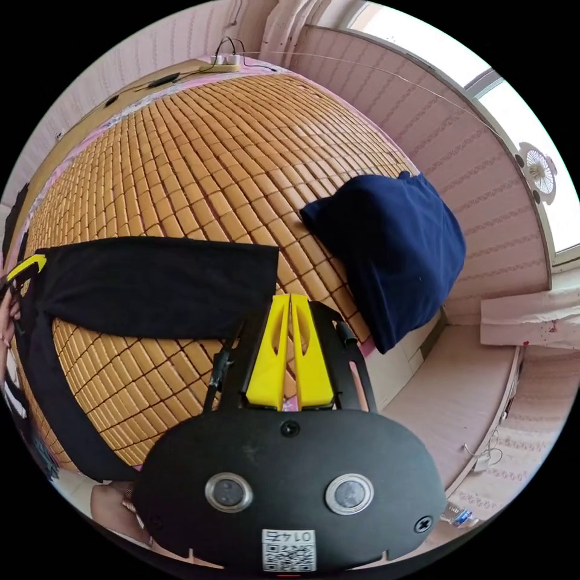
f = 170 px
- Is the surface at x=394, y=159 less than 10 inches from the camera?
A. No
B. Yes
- A.
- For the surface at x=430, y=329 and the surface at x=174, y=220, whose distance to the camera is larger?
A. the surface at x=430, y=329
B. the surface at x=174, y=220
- A.
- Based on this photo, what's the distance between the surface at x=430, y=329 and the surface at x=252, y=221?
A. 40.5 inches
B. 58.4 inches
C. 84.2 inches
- B.
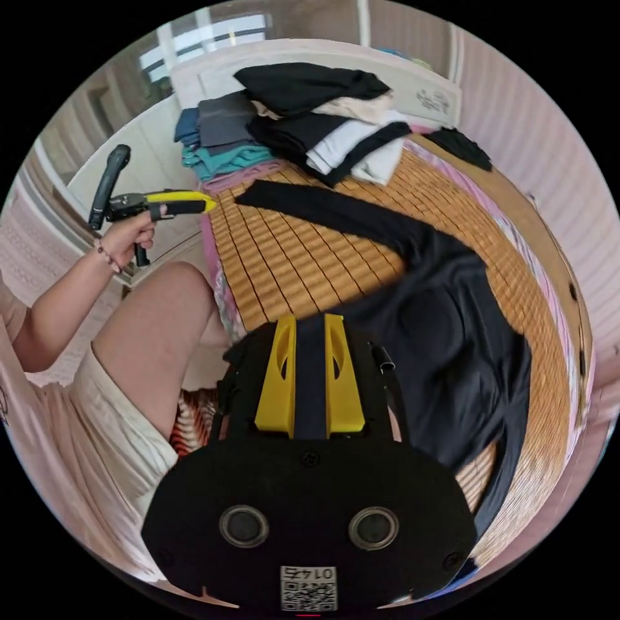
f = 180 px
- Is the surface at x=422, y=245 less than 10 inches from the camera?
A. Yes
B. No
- B.
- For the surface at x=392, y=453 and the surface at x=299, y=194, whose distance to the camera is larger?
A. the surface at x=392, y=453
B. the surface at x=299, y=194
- B.
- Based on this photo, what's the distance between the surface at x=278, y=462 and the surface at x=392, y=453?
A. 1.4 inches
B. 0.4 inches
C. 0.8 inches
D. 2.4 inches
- A.
